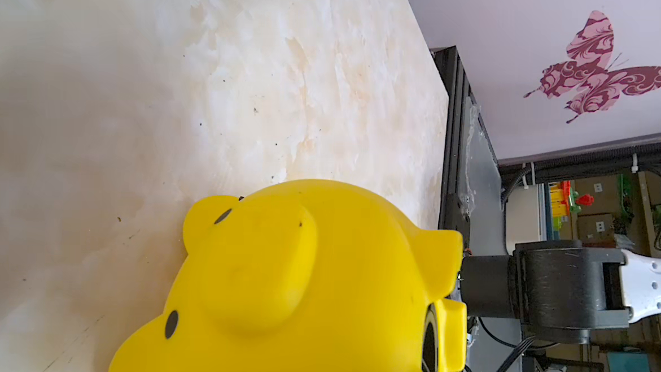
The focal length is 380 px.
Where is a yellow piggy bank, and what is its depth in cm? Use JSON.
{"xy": [299, 335], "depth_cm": 9.8}
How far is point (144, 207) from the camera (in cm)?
14.4
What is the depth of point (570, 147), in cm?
67.4
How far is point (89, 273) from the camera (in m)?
0.127
